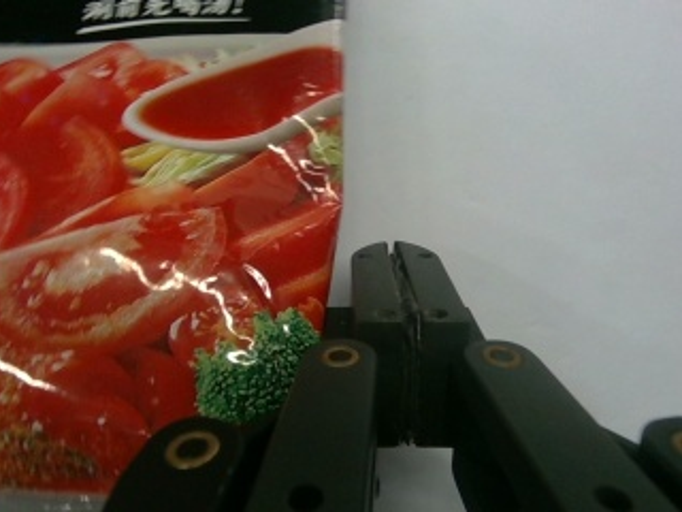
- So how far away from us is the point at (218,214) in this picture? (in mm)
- 80 mm
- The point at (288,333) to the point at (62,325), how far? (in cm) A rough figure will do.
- 3 cm
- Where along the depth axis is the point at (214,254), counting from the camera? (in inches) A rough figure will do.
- 3 in
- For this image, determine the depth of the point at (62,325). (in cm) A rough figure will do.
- 7 cm
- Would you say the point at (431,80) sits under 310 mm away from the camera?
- yes
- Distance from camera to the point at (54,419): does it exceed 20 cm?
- no
